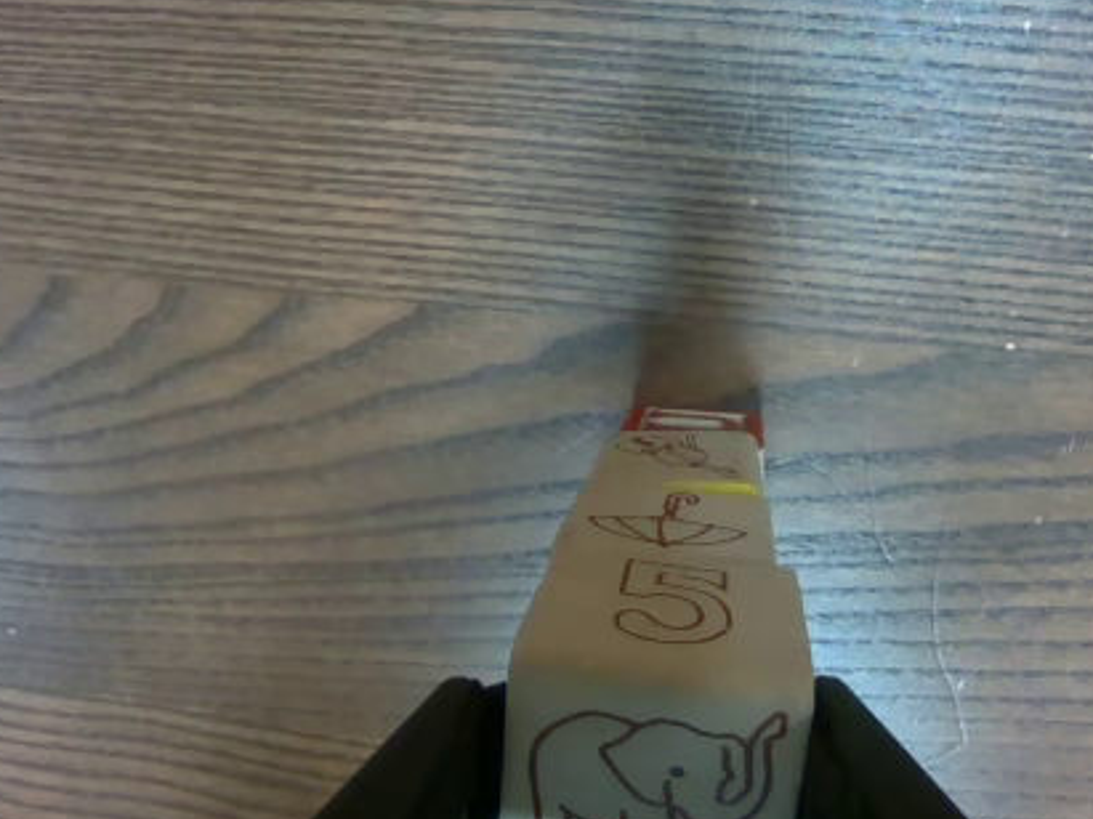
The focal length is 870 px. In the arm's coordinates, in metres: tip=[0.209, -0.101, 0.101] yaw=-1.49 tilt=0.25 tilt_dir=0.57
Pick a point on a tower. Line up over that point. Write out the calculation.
Tower: pixel (668, 581)
Spot straight below the gripper: (615, 726)
Offset right in the image ≈ 0.005 m
Offset up in the image ≈ 0.011 m
Image right, in the arm's axes = (cos(yaw), sin(yaw)) = (cos(-1.49), sin(-1.49)) = (0.081, -0.997)
Image up, in the arm's axes = (-sin(yaw), cos(yaw)) = (0.997, 0.081)
Move = offset right × image right + offset up × image up = 0.005 × (0.081, -0.997) + 0.011 × (0.997, 0.081) = (0.011, -0.004) m
Goal = tip + move = (0.209, -0.101) + (0.011, -0.004) = (0.220, -0.105) m
Distance to move = √(0.011² + (-0.004)²) = 0.012 m
Lined up before the move (within 0.02 m)? 0.012 < 0.02, so yes
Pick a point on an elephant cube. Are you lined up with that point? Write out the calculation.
Elephant cube: pixel (647, 780)
Spot straight below the gripper: (615, 726)
Offset right in the image ≈ 0.005 m
Offset up in the image ≈ 0.001 m
Image right, in the arm's axes = (cos(yaw), sin(yaw)) = (cos(-1.49), sin(-1.49)) = (0.081, -0.997)
Image up, in the arm's axes = (-sin(yaw), cos(yaw)) = (0.997, 0.081)
Move = offset right × image right + offset up × image up = 0.005 × (0.081, -0.997) + 0.001 × (0.997, 0.081) = (0.001, -0.005) m
Goal = tip + move = (0.209, -0.101) + (0.001, -0.005) = (0.210, -0.106) m
Distance to move = √(0.001² + (-0.005)²) = 0.005 m
Lined up (within 0.02 m)? 0.005 < 0.02, so yes
